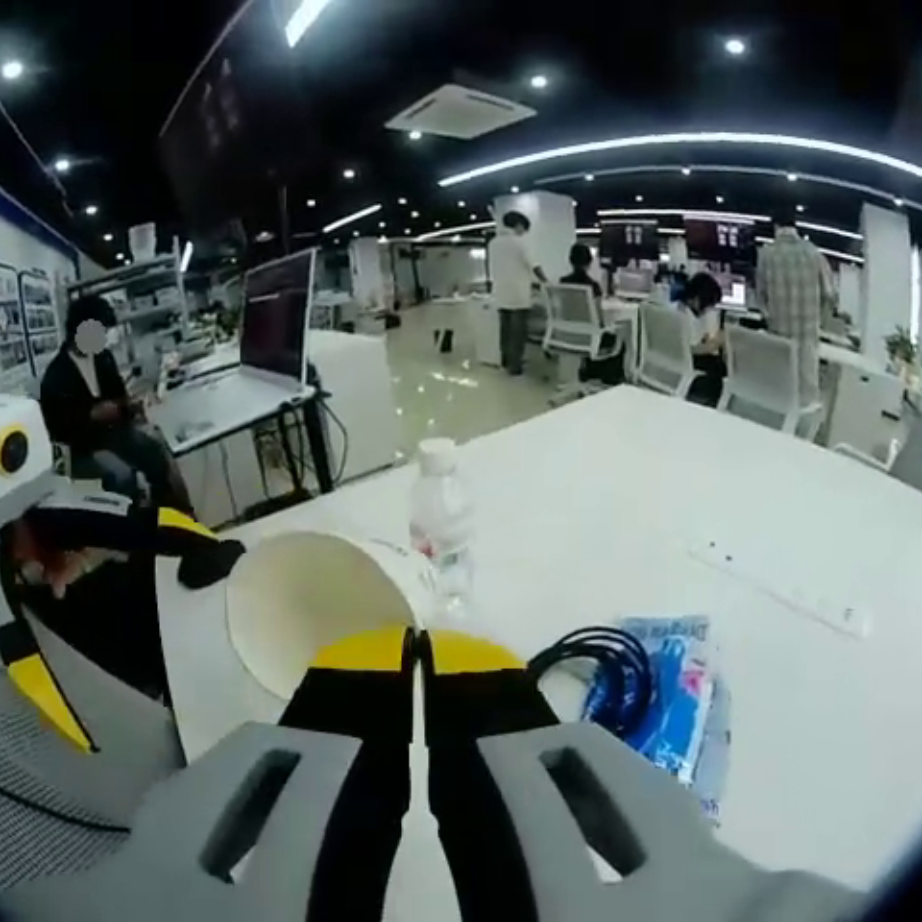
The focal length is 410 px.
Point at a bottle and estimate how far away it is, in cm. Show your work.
Location: (440, 509)
Edges: (410, 531), (471, 531)
Span in the image = 471 - 410 = 61 px
Real span ≈ 5.5 cm
Distance = focal length · real span / span in the image = 410 · 5.5 / 61 = 37.0 cm
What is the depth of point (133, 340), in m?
3.720
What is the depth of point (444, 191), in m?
5.255
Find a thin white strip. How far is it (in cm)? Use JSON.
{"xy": [594, 148], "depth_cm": 322.9}
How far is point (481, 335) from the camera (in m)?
4.342
